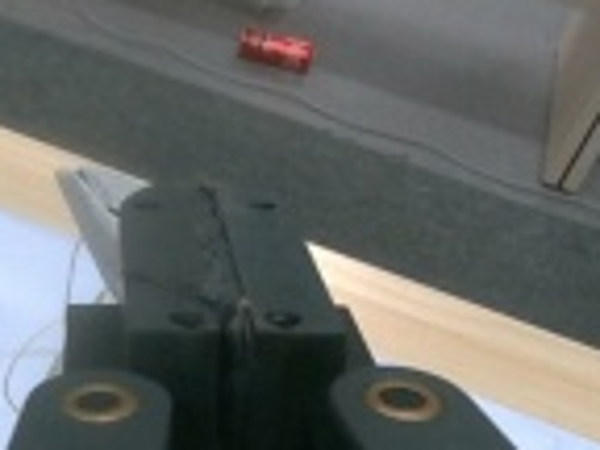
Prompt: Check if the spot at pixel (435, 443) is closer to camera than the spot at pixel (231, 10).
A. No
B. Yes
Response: B.

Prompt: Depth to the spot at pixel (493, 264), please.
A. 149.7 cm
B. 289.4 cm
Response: A.

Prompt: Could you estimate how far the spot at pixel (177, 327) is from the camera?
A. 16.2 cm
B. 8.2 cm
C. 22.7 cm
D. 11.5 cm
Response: B.

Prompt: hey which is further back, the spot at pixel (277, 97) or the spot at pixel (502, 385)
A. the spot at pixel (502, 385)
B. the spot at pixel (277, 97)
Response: B.

